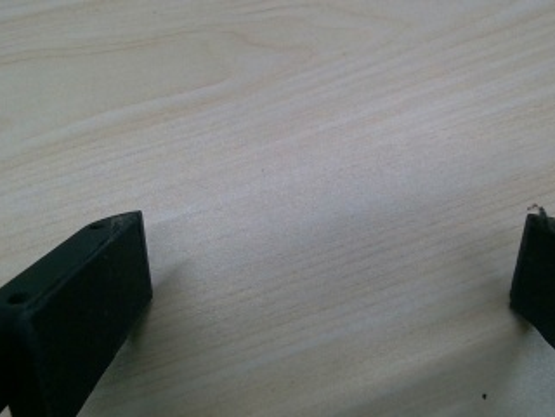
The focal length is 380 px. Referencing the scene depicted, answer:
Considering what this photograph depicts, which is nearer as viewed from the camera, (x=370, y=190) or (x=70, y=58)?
(x=370, y=190)

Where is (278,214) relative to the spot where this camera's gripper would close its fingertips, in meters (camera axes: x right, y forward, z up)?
(-0.015, -0.002, 0.006)

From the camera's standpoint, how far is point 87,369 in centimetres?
6.8

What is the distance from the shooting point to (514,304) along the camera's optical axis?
0.094m

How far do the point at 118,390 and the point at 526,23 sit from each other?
7.17 inches

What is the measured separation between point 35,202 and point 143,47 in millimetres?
68

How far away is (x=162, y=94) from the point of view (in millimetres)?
132

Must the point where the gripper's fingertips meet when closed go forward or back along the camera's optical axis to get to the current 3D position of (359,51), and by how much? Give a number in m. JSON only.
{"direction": "forward", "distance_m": 0.023}

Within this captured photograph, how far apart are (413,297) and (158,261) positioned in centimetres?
7.0

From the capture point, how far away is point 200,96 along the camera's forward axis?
0.131 m

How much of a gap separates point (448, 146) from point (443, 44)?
46mm

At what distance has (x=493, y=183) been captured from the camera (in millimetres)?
110

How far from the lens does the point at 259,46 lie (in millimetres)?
140

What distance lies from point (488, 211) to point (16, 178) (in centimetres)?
14.4

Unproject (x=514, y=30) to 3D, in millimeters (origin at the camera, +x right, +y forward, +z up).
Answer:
(90, 137, 67)

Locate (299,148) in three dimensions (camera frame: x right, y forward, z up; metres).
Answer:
(0.007, 0.120, 0.019)

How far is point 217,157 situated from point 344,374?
2.87 inches

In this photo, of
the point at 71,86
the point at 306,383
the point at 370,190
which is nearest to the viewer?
the point at 306,383

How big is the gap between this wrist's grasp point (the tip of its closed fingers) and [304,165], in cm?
2.2

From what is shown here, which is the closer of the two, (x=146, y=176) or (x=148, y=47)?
(x=146, y=176)

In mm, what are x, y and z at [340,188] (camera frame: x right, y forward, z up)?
(19, 113, 6)

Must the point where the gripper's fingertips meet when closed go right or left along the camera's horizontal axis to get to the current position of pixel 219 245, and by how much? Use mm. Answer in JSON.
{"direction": "left", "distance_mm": 32}

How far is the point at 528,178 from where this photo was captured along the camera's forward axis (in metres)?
0.110

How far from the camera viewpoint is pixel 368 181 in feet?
0.371

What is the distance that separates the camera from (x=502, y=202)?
10.7 centimetres

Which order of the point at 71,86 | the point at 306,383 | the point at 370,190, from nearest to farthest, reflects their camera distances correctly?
the point at 306,383, the point at 370,190, the point at 71,86

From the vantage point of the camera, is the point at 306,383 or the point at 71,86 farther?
the point at 71,86
